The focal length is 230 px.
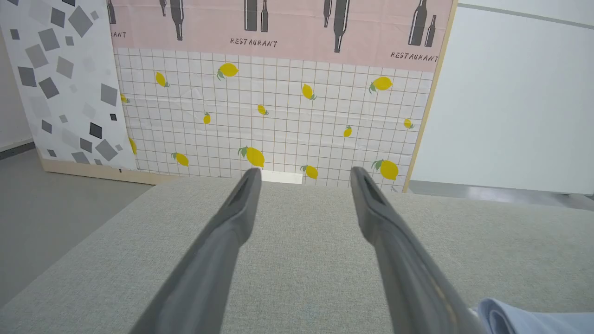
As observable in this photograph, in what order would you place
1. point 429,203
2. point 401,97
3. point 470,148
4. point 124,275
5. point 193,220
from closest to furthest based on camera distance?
point 124,275
point 193,220
point 429,203
point 401,97
point 470,148

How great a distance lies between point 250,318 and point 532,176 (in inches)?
62.91

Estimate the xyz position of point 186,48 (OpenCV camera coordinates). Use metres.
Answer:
(-0.417, -0.426, 0.858)

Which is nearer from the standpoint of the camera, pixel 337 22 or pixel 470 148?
pixel 337 22

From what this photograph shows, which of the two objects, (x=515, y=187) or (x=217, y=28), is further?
(x=515, y=187)

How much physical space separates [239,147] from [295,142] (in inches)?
9.87

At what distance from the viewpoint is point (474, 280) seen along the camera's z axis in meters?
0.28

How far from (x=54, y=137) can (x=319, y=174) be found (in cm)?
132.6

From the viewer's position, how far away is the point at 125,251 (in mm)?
303

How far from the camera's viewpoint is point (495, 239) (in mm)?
354

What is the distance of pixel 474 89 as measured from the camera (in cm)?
100.3

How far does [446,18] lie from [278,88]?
652 mm

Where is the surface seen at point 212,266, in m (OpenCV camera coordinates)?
(-0.024, 0.031, 0.065)

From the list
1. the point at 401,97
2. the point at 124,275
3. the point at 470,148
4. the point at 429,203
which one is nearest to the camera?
the point at 124,275

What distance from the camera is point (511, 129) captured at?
3.472 ft

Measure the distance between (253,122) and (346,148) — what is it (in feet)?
1.36

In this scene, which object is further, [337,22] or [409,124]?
[409,124]

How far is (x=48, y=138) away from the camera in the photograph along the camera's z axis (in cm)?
108.5

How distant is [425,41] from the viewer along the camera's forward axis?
804mm

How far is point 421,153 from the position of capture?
3.721 feet

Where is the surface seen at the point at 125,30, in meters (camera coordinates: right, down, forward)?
(-0.654, -0.494, 0.845)

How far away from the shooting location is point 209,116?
3.150 feet

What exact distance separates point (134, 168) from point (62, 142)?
1.301ft
